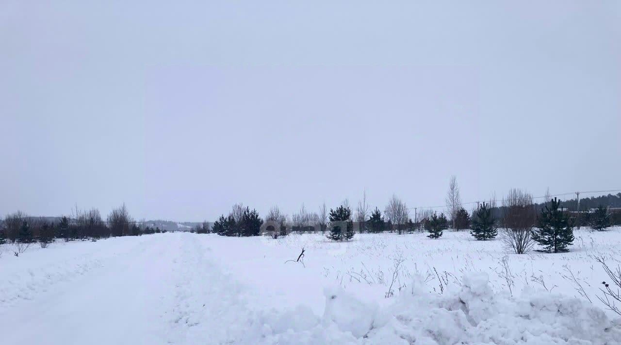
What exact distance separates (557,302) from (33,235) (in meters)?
48.4

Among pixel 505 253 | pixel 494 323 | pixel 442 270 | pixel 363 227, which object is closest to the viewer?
pixel 494 323

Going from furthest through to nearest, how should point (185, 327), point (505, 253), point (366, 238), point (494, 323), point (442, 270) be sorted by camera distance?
point (366, 238) > point (505, 253) > point (442, 270) > point (185, 327) > point (494, 323)

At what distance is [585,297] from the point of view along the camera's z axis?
5820 mm

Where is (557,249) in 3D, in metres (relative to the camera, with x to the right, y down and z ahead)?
(12.65, 3.91, 16.70)

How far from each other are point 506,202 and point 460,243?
76.1ft

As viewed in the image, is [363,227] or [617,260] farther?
[363,227]

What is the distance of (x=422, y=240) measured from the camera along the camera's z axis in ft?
85.5

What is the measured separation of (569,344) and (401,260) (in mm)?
8687

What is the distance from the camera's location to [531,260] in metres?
11.7

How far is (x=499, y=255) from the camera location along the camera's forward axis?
14.0 metres

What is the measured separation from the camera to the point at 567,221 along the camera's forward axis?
1658 cm

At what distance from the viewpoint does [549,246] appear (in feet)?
54.8

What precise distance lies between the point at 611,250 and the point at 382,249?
995 centimetres

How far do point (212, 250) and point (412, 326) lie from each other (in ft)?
48.3

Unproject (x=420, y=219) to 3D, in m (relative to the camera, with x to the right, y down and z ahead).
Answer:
(18.86, 8.00, 55.75)

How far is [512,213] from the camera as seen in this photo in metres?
18.4

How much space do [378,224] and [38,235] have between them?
134 ft

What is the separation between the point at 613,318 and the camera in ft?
13.1

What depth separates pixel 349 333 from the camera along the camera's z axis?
13.3 feet

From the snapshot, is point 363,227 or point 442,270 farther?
point 363,227

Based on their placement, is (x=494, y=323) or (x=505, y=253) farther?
(x=505, y=253)

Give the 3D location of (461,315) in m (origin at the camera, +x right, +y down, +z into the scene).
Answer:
(1.90, 1.80, 4.12)
